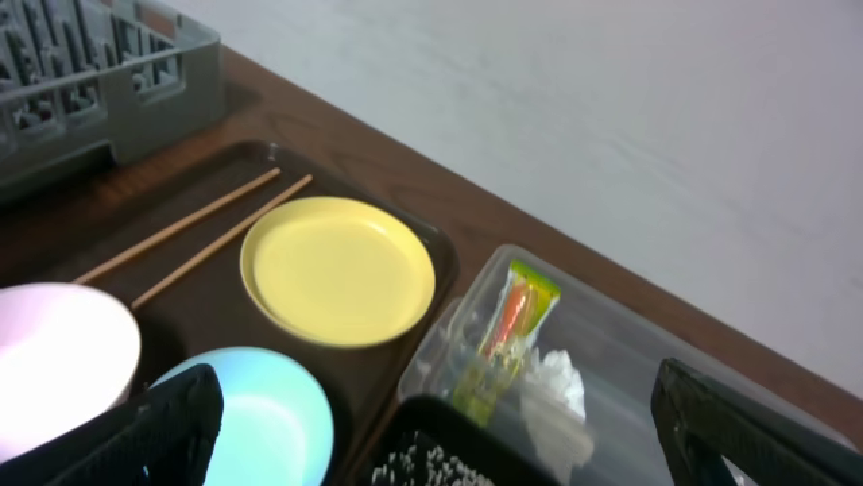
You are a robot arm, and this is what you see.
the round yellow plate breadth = 181 mm.
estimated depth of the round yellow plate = 433 mm.
